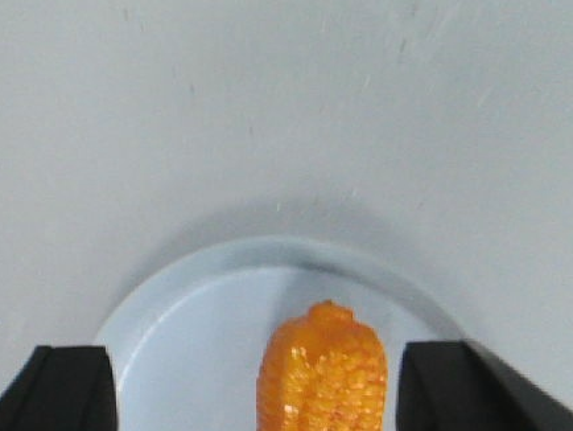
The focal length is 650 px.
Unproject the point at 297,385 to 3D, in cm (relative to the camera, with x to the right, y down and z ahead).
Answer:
(0.4, 5.6, 21.7)

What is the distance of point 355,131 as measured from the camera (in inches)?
10.16

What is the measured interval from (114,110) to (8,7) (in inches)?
2.58

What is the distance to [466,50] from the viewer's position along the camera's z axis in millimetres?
251

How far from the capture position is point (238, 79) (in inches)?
10.40

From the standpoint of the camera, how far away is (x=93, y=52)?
27.2cm

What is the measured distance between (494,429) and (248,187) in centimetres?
18.3

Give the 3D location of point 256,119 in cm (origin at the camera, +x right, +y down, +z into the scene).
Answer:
(-1.2, -3.9, 26.4)

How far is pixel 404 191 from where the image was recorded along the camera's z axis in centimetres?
25.6

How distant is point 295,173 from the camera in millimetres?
262

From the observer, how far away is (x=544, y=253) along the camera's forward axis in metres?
0.251

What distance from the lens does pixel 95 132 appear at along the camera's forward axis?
27.5 cm

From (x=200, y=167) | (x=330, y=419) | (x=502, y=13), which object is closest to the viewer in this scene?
(x=330, y=419)

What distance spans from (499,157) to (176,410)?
0.163 meters

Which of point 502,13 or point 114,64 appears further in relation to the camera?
point 114,64

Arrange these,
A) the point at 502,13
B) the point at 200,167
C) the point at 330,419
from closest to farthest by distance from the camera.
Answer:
1. the point at 330,419
2. the point at 502,13
3. the point at 200,167

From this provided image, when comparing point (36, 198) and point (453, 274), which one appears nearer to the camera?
point (453, 274)

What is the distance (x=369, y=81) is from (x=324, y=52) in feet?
0.069

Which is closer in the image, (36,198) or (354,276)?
(354,276)

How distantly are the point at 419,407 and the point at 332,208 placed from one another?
0.522ft

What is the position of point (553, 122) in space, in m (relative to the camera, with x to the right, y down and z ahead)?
(0.098, -0.034, 0.248)

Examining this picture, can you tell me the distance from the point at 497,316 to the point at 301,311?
7.4 cm

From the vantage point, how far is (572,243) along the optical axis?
249 mm
